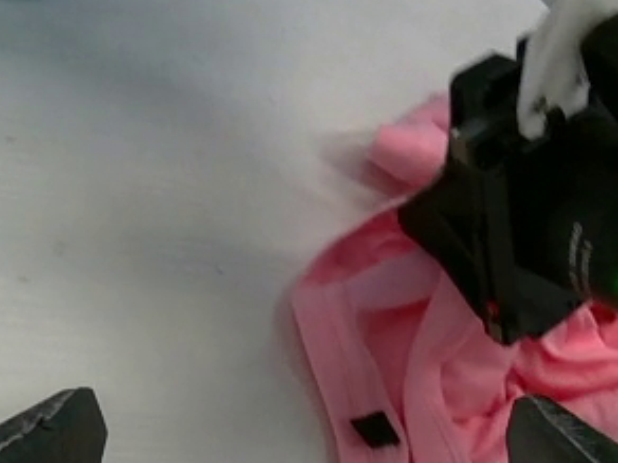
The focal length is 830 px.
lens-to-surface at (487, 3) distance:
56.5 cm
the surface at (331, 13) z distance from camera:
46.0 cm
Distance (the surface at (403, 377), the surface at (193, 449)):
9.6 cm
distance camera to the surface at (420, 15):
51.1 cm
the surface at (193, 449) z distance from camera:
30.2 cm
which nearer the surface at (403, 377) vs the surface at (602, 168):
the surface at (602, 168)
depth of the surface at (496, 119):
25.1 cm
